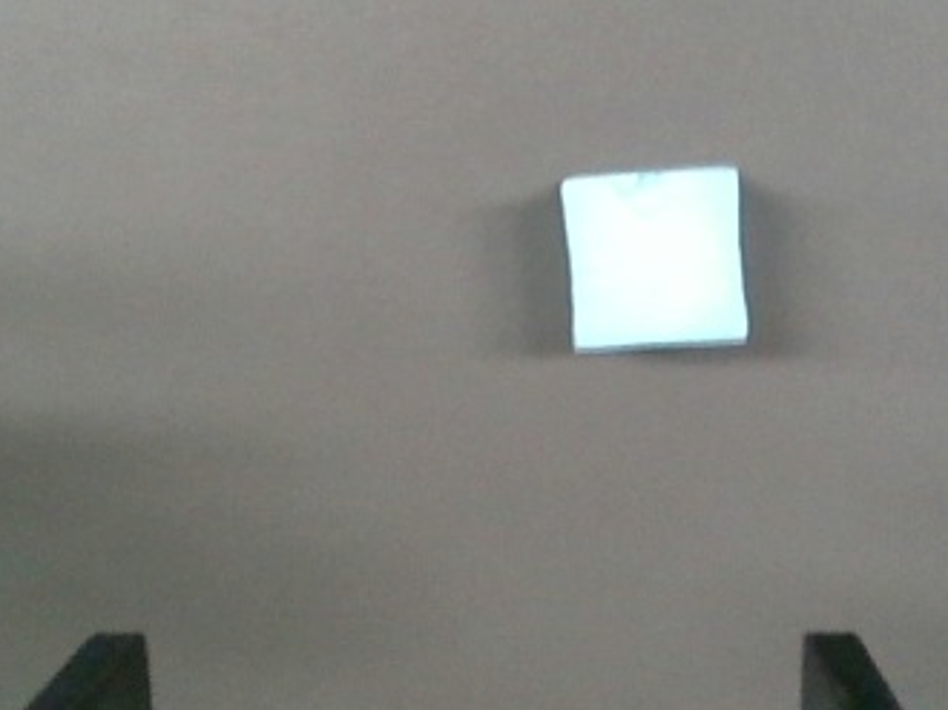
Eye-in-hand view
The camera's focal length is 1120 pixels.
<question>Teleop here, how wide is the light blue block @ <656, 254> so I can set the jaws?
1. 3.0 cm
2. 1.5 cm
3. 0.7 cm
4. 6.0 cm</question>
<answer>4</answer>
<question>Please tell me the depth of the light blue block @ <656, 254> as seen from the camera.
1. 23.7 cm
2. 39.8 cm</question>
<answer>2</answer>
